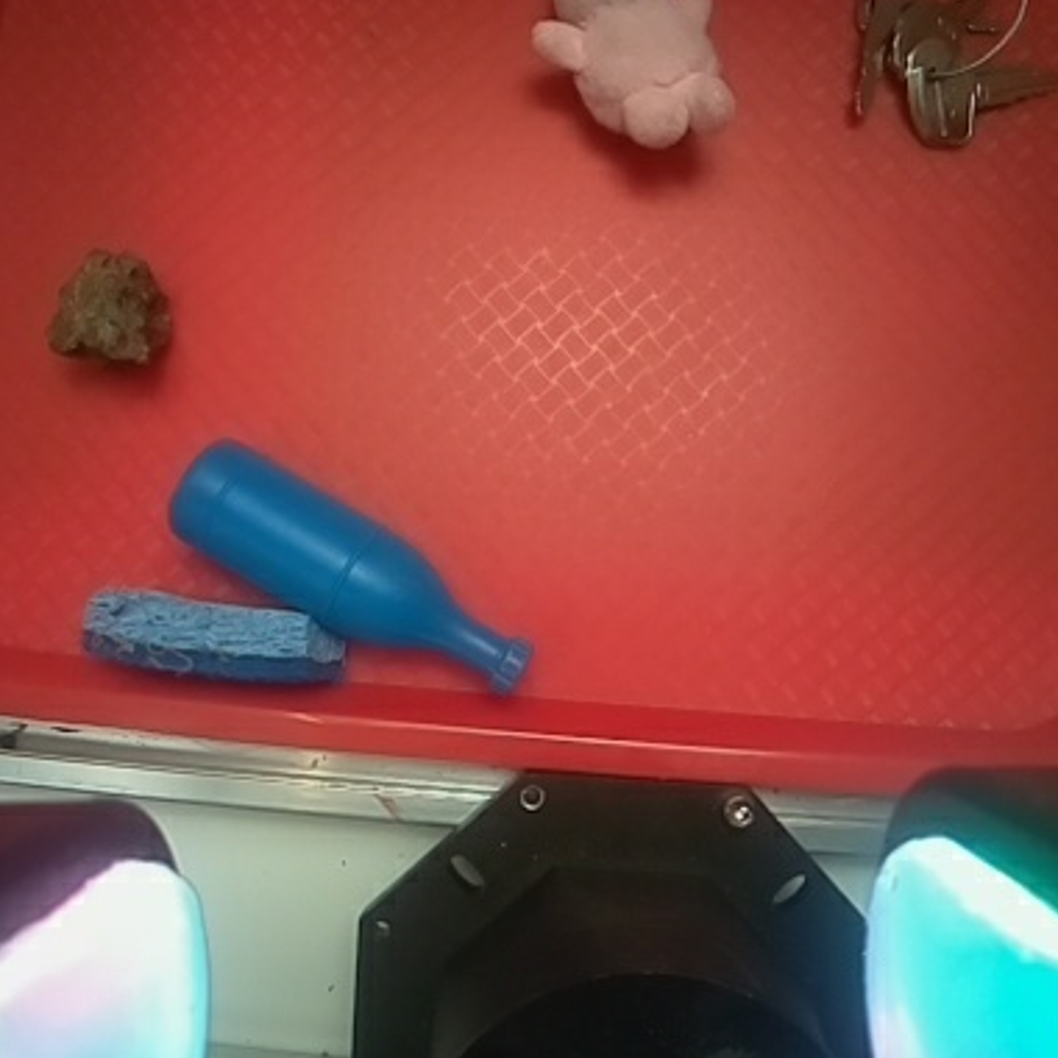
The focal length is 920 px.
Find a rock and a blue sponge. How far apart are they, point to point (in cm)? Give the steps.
Rock: pixel (109, 307), depth ≈ 27.7 cm
Blue sponge: pixel (212, 641), depth ≈ 26.9 cm
Offset in the image plane ≈ 10.6 cm
Depth offset = 27.7 − 26.9 = 0.8 cm
Distance = √(offset in the image plane² + depth offset²) = √(10.6² + 0.8²) = 10.6 cm
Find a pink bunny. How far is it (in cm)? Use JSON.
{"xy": [625, 20], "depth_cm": 28.4}
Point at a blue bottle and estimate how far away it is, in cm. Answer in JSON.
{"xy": [338, 561], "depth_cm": 26.7}
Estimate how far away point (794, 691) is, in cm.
28.7
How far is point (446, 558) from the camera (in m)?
0.291
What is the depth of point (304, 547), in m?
0.267
